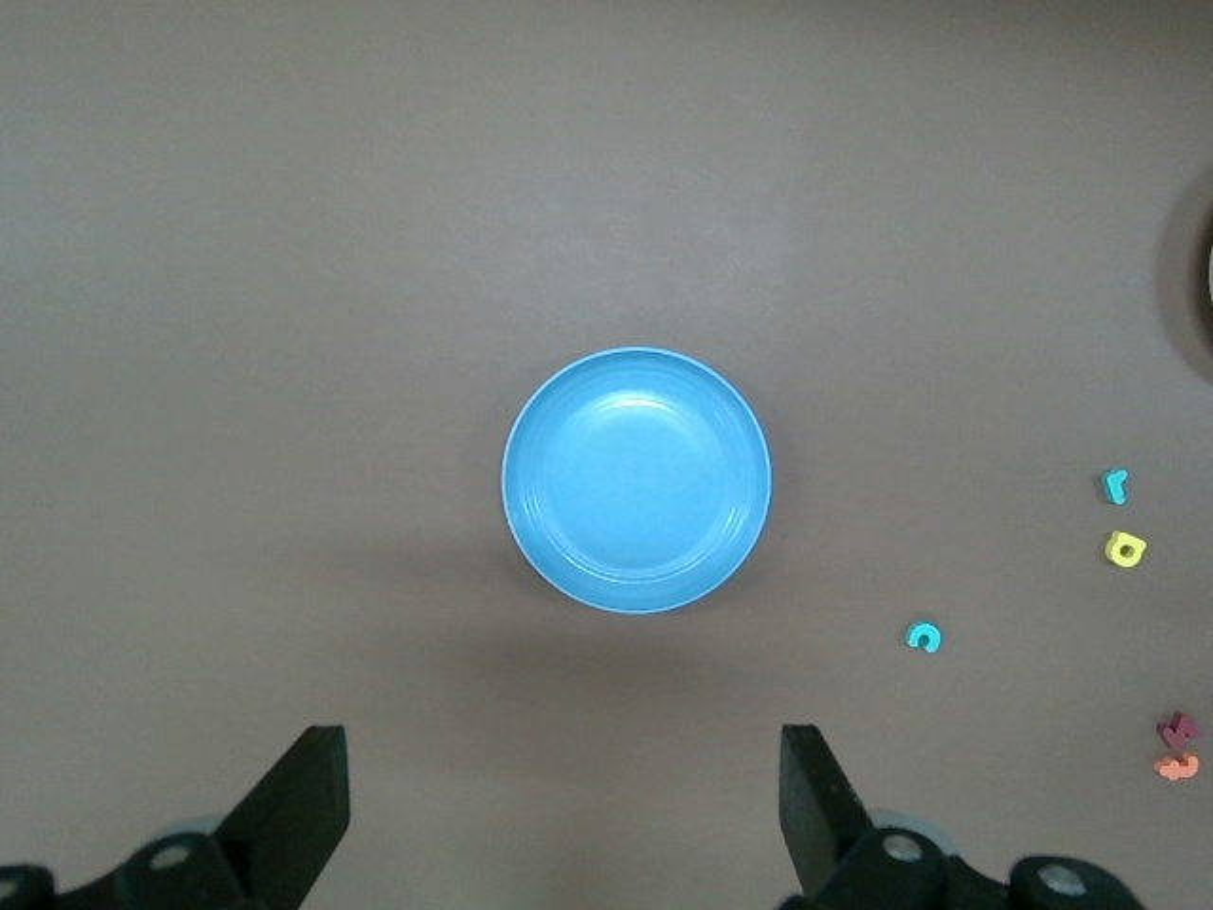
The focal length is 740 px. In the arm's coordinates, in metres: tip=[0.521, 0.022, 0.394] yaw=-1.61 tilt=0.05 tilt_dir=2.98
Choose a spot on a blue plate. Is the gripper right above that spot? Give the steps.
Blue plate: pixel (637, 459)
Spot straight below the gripper: (602, 475)
Offset right in the image: about 0.028 m
Offset up in the image: about 0.011 m
Image right, in the arm's axes = (cos(yaw), sin(yaw)) = (cos(-1.61), sin(-1.61)) = (-0.039, -0.999)
Image up, in the arm's axes = (-sin(yaw), cos(yaw)) = (0.999, -0.039)
Move = offset right * image right + offset up * image up = 0.028 * (-0.039, -0.999) + 0.011 * (0.999, -0.039) = (0.010, -0.028) m
Target = tip + move = (0.521, 0.022) + (0.010, -0.028) = (0.531, -0.006) m
Distance to move = sqrt(0.010^2 + (-0.028)^2) = 0.030 m
Lined up (within 0.02 m)? 0.030 >= 0.02, so no
